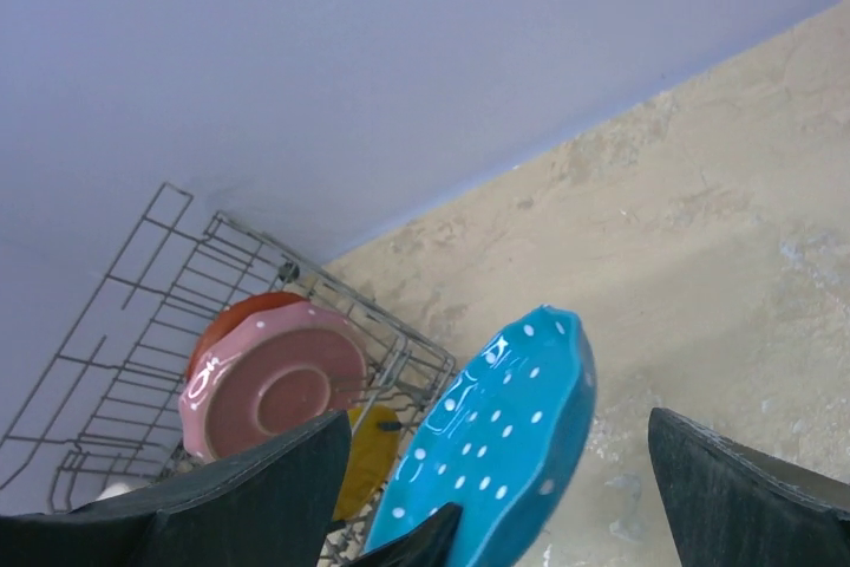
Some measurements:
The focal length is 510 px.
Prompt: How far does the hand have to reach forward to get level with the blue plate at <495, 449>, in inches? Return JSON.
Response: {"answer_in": 2.5}

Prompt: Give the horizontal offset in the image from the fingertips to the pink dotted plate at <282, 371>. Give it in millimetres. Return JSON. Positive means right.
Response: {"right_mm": -208}

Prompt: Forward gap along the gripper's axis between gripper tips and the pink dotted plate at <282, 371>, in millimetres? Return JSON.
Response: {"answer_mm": 234}

